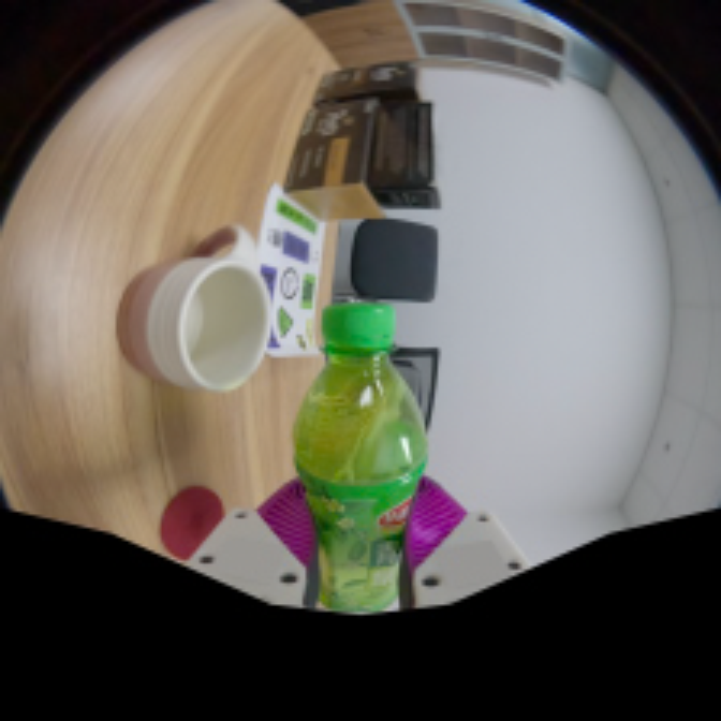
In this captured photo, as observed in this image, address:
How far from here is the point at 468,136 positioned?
3.847 feet

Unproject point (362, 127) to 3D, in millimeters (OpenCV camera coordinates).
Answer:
(0, -259, 233)

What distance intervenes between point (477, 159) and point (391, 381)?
1.709 m

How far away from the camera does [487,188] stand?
3.962 feet

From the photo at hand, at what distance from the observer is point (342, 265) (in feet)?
4.715

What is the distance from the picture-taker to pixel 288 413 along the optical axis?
0.358m

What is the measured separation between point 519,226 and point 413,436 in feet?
5.076

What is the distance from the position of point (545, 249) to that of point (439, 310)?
70.2 centimetres

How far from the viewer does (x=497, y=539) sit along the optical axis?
2.83 inches

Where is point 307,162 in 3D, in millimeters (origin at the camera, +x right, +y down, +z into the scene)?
(-62, -221, 255)

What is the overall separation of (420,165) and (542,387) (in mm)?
1433

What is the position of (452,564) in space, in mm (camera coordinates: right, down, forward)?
(27, 61, 63)

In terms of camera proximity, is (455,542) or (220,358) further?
(220,358)

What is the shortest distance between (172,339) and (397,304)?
4.593ft

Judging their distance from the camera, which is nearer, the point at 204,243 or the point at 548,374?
the point at 204,243

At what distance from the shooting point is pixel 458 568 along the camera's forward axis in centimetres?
6.1

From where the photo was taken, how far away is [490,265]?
1280 millimetres

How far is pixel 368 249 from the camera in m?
1.160

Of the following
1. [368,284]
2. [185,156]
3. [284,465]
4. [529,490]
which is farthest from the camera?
[529,490]

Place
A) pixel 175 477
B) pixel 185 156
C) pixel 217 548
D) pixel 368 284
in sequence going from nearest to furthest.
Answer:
pixel 217 548 < pixel 185 156 < pixel 175 477 < pixel 368 284

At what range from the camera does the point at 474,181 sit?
1222 mm

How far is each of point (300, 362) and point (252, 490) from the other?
0.599ft

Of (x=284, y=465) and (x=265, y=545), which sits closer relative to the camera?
(x=265, y=545)
